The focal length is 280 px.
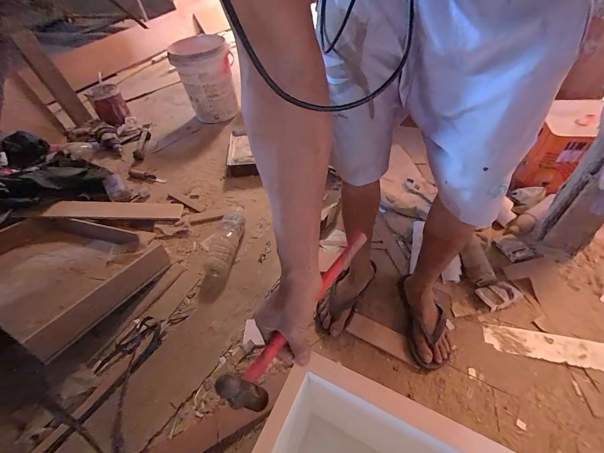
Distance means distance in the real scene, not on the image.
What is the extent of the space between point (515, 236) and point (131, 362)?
1.277m

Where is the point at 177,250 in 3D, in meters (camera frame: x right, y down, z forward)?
(-0.469, 0.091, 1.053)

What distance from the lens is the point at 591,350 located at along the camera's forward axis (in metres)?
0.748

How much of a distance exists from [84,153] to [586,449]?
2028 millimetres

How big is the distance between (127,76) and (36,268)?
5.656 ft

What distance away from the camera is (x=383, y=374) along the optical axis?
2.446 ft

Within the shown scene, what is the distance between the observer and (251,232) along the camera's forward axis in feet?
3.639

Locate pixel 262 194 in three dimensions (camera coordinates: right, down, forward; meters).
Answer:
(-0.178, -0.142, 1.251)

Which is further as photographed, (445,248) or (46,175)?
(46,175)

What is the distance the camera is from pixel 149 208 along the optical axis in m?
1.209

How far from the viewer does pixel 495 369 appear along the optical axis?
0.728 meters

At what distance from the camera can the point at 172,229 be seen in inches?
44.09

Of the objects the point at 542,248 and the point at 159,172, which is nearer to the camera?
the point at 542,248

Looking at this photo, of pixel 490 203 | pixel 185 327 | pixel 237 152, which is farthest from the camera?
pixel 237 152

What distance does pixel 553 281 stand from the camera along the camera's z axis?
0.861 meters

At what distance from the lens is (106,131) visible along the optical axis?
159.2 cm

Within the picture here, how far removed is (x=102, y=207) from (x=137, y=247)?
304 mm

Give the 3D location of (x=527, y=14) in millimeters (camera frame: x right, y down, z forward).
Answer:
(279, -263, 347)

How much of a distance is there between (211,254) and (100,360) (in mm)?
434

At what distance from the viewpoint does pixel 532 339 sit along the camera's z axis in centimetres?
76.5

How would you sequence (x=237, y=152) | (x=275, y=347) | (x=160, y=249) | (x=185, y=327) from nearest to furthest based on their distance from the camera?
(x=275, y=347) → (x=185, y=327) → (x=160, y=249) → (x=237, y=152)

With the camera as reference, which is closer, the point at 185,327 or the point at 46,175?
the point at 185,327

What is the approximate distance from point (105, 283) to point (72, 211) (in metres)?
0.476
